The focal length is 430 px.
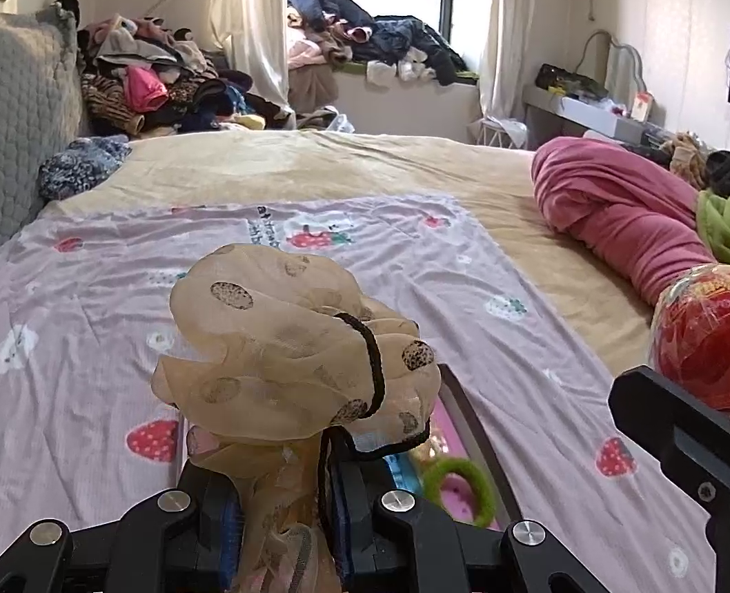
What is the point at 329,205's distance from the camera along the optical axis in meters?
0.909

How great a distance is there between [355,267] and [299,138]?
93.1 centimetres

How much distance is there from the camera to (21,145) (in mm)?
795

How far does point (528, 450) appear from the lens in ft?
1.452

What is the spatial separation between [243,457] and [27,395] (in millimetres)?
487

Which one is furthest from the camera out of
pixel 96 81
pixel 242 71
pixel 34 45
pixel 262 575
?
pixel 242 71

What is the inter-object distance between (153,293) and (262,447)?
0.570m

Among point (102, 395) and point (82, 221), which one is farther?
point (82, 221)

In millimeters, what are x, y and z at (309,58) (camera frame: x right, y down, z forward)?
(-287, -1467, 2321)

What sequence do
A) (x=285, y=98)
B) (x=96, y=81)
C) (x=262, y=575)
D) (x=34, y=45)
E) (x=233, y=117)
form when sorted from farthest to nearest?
(x=285, y=98) → (x=233, y=117) → (x=96, y=81) → (x=34, y=45) → (x=262, y=575)

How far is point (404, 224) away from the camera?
0.874 meters

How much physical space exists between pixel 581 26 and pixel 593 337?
3.289 metres

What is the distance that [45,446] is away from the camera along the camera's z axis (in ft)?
1.117

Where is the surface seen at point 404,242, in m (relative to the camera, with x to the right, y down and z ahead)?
(0.076, -0.100, 0.798)

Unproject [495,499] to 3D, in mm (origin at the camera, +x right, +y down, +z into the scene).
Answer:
(133, 193, 369)

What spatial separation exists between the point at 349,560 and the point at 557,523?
0.405 meters

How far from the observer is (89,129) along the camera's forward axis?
51.39 inches

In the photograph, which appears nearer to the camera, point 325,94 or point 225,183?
point 225,183

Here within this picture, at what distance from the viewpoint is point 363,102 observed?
2.667 meters

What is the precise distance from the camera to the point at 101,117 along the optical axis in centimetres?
131.3

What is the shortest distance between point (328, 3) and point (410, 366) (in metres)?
3.201

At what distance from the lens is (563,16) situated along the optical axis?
257.2cm

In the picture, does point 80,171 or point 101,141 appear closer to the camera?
point 80,171
